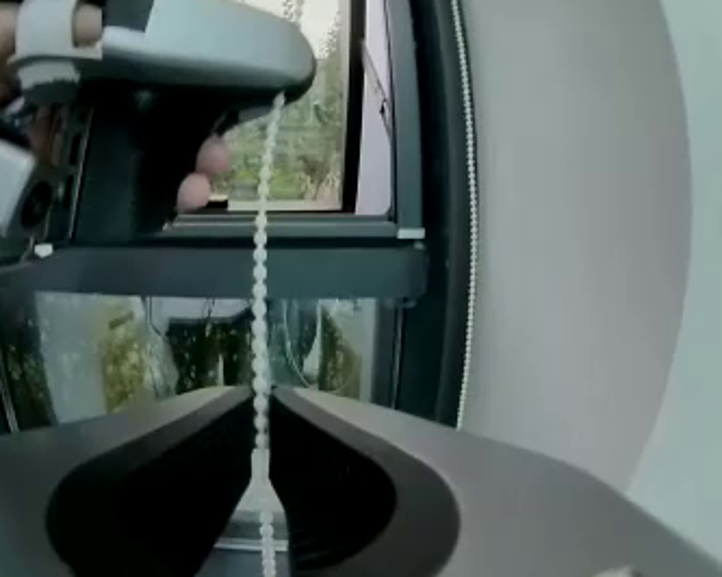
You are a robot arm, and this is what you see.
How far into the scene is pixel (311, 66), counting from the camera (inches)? around 4.0 inches
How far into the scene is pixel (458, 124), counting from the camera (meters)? around 0.332 meters
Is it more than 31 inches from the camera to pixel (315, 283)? no
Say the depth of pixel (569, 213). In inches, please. around 9.3 inches
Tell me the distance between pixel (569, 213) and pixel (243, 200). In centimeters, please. around 61.4 centimeters
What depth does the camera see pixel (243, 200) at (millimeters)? around 670 millimeters
